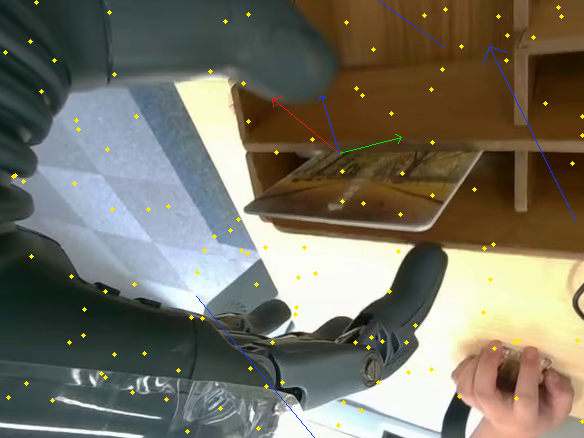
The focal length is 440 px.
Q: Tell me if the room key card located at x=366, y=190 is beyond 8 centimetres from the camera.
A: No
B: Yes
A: B
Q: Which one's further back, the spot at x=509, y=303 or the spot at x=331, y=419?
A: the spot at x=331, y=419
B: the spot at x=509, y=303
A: A
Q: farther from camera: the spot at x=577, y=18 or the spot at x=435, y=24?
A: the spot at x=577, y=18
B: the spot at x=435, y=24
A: B
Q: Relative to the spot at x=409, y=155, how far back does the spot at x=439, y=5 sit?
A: 3.1 centimetres
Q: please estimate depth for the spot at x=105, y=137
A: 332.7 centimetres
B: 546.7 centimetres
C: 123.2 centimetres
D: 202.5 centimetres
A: D
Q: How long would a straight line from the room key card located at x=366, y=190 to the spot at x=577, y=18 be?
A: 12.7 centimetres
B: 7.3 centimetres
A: B
